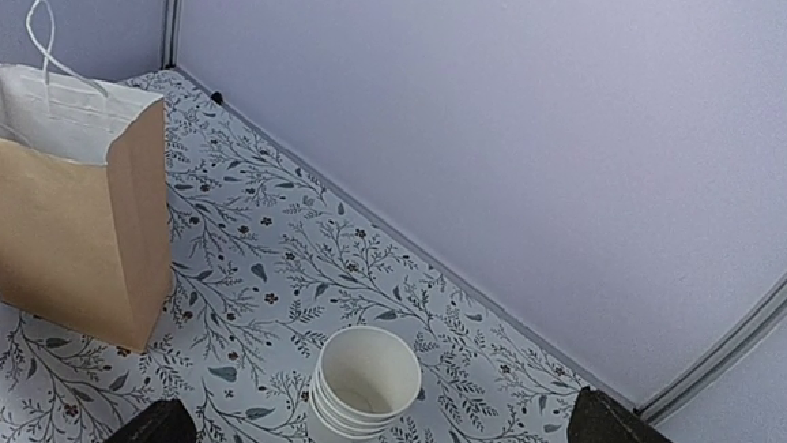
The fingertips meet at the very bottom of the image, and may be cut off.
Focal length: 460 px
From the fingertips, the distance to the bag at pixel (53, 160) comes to 32cm.
